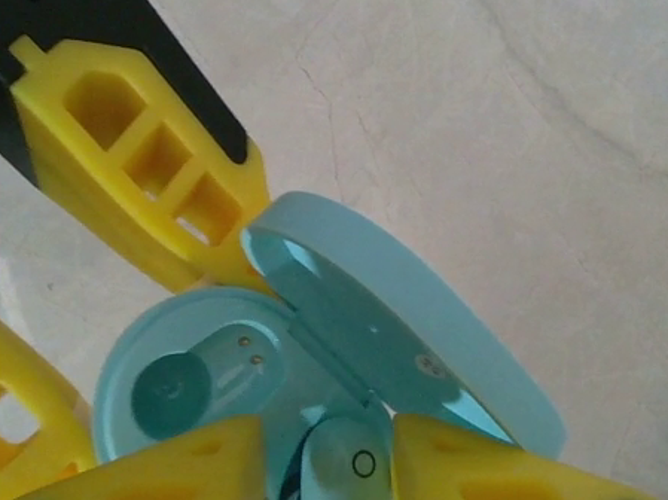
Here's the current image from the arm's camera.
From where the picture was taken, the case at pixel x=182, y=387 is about 0.10 m away.
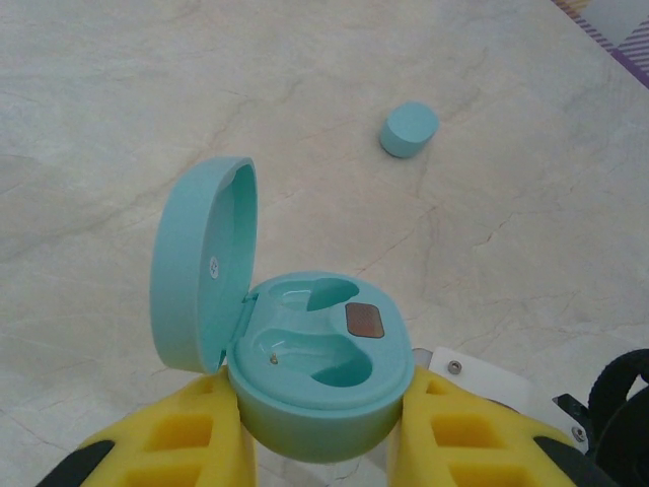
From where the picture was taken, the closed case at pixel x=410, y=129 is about 0.35 m away.
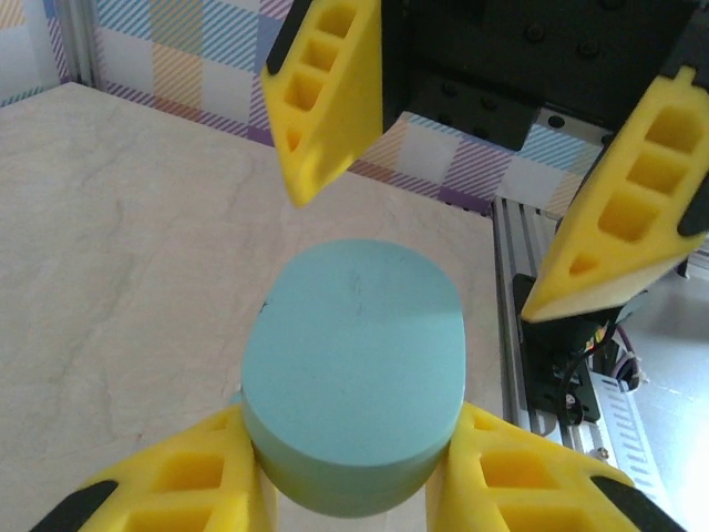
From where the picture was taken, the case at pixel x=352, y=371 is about 0.07 m away.
